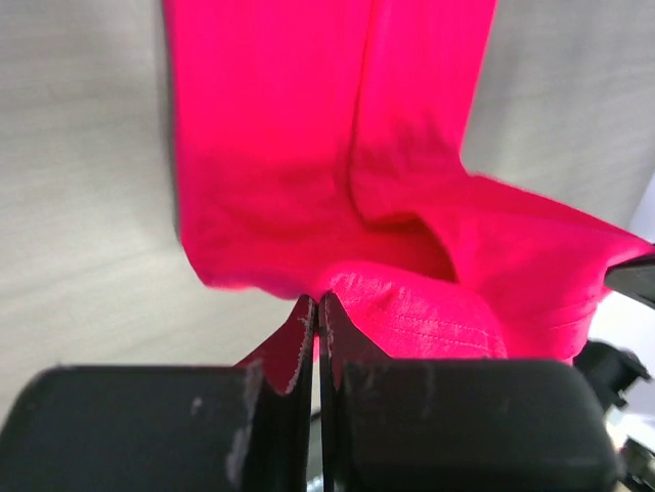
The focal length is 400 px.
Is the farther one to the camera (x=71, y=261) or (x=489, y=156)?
(x=489, y=156)

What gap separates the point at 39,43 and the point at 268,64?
102 millimetres

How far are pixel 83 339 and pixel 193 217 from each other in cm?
9.8

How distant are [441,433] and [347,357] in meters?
0.06

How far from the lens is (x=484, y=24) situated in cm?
28.2

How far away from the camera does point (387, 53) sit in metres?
0.25

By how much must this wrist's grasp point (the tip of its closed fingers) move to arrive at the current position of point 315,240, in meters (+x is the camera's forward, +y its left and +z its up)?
(0.104, 0.005, 0.023)

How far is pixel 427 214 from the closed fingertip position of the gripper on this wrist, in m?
0.12

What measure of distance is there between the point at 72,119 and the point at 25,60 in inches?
1.05

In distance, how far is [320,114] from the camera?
9.72 inches

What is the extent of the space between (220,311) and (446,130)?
213mm

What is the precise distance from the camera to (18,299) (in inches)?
8.03

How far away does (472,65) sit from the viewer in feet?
0.97

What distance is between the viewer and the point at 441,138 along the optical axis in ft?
1.00

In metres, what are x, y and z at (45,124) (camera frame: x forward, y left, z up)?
(0.176, 0.126, 0.055)

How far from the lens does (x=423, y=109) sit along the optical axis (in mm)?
286

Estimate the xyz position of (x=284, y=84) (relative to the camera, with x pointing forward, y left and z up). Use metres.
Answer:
(0.225, 0.025, 0.092)

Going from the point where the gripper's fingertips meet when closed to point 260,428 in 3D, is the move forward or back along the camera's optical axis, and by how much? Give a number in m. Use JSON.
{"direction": "back", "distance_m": 0.111}

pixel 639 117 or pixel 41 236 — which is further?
pixel 639 117

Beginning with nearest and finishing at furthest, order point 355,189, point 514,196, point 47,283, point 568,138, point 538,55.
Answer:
point 47,283 < point 514,196 < point 355,189 < point 538,55 < point 568,138

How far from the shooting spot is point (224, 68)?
0.665 feet

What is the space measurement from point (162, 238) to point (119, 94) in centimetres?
8.0

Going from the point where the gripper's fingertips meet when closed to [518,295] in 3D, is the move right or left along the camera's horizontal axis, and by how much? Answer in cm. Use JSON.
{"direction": "right", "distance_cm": 10.5}

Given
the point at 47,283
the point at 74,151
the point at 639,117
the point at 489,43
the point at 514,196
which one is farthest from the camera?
the point at 639,117

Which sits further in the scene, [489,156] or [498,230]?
[489,156]

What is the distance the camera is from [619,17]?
0.37m

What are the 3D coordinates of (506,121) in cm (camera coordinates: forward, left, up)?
(35.1, -15.6, 11.1)
